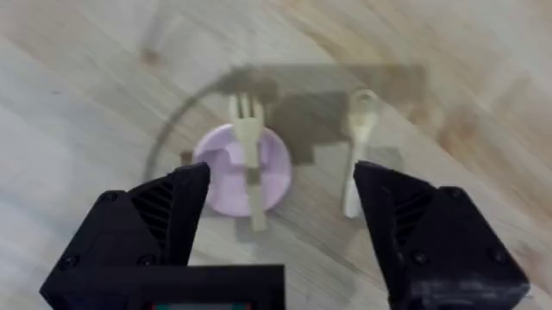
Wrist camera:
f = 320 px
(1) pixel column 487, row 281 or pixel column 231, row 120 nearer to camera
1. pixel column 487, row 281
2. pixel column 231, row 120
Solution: 1
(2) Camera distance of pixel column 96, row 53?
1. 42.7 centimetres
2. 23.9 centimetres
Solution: 2
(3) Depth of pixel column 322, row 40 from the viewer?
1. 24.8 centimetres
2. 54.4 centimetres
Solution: 1
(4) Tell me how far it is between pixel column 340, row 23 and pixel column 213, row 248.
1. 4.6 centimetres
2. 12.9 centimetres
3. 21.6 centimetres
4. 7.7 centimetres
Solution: 3
